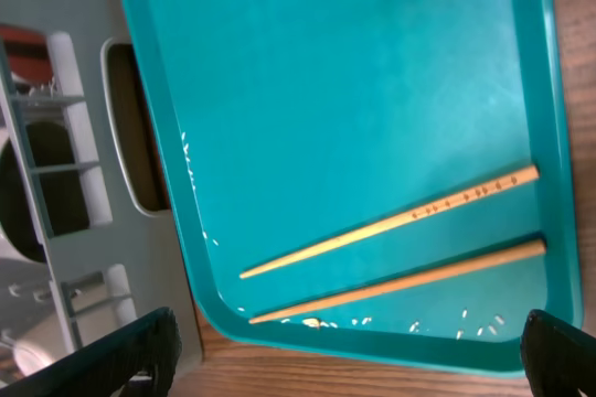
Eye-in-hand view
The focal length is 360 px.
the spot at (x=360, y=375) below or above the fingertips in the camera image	Below.
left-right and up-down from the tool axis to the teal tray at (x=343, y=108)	Left: 4 mm; up: 27 mm.
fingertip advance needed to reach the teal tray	166 mm.
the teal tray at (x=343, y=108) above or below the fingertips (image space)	Above.
